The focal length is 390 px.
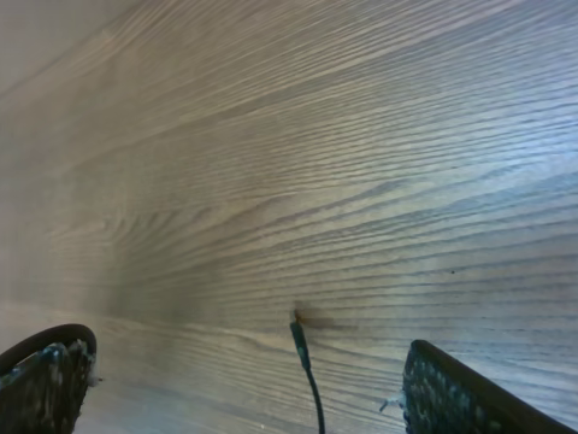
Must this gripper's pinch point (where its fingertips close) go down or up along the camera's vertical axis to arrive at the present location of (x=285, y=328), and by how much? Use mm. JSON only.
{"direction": "down", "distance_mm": 62}

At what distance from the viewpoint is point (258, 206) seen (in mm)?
355

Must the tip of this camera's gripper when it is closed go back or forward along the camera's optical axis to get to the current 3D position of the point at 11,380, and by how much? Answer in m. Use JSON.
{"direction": "back", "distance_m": 0.030}

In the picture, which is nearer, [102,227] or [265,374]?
[265,374]

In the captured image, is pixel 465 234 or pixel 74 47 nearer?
pixel 465 234

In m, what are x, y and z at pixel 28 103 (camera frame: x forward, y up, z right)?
(0.610, 0.190, -0.435)

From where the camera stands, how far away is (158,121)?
0.430 metres

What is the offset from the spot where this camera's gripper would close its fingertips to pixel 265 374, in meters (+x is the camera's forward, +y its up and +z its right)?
(0.255, -0.106, -0.013)

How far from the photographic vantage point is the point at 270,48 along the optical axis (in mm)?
350

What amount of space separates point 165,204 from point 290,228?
0.164 m

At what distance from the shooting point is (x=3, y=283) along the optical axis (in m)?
0.655

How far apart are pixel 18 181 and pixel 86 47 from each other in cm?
27.2

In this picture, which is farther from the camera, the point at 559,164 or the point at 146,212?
the point at 146,212

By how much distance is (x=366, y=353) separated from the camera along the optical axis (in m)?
0.301

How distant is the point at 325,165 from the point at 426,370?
24.7 cm

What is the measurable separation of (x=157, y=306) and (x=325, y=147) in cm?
26.0

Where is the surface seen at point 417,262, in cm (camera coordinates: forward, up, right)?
(28.2, -3.2, 8.9)

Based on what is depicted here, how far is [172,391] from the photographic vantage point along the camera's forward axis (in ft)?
1.356

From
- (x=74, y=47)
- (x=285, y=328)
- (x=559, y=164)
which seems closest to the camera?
(x=559, y=164)

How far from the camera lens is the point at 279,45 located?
13.57 inches

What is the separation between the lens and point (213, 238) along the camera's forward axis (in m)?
0.384

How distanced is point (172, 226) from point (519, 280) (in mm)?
315

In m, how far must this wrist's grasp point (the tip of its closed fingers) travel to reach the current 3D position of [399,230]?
0.215

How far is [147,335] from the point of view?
43.6cm

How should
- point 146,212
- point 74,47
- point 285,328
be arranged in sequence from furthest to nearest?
point 74,47 → point 146,212 → point 285,328

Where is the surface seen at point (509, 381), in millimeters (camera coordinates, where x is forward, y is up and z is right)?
(253, -101, 135)
